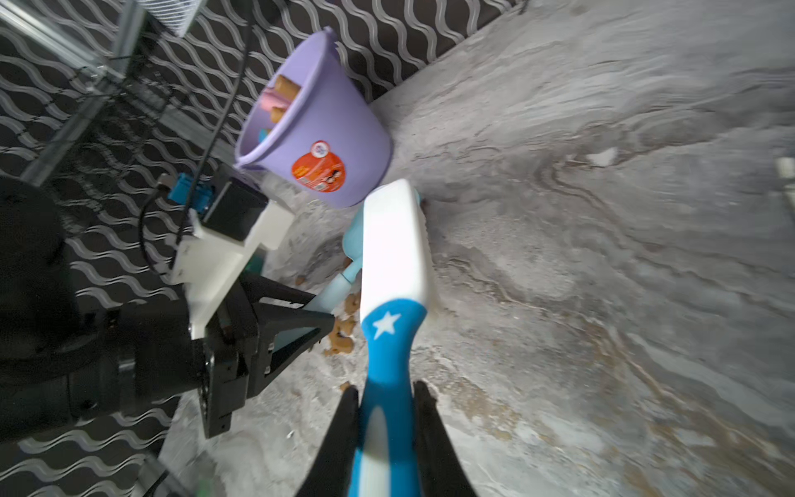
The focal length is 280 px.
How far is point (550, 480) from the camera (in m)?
0.196
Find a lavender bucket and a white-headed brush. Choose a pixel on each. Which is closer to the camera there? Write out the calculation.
Lavender bucket: at (327, 141), depth: about 38.2 cm
White-headed brush: at (394, 258), depth: about 13.5 cm
Depths: 13.5 < 38.2
Closer to the camera: white-headed brush
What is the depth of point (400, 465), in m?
0.069
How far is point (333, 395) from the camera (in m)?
0.350
